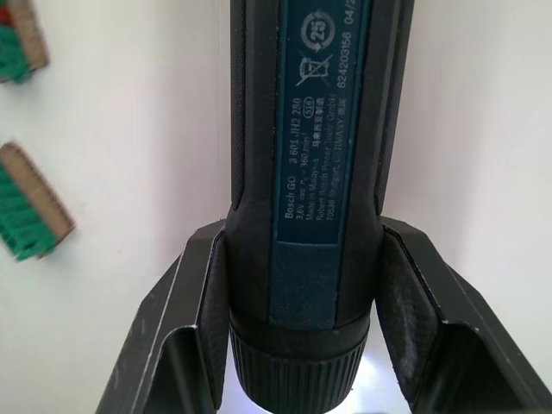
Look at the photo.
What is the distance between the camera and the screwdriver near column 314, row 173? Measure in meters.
0.066 m

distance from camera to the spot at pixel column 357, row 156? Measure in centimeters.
6.6 cm

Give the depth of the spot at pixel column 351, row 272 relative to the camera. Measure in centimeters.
7.6 cm

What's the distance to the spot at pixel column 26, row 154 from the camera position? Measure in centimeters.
13.9 cm

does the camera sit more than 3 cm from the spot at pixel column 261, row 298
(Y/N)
Y

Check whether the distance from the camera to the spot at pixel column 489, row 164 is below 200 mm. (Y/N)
Y

